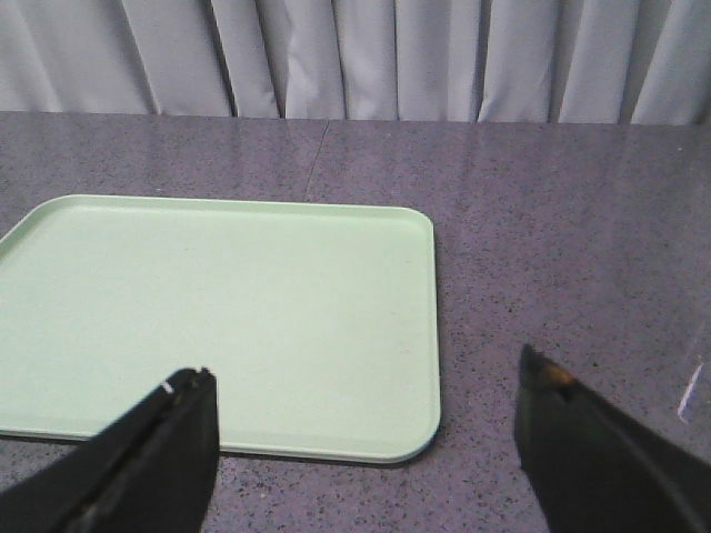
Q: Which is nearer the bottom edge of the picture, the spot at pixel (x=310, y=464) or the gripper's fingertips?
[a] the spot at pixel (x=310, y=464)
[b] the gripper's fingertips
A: a
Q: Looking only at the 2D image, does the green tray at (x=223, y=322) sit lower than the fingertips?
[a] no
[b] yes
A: a
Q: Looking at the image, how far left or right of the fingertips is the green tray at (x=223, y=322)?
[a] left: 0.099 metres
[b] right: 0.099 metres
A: a
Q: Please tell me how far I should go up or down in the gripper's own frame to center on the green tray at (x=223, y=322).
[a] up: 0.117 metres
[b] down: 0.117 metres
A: b
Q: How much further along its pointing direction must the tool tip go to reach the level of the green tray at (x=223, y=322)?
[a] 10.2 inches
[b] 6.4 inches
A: a
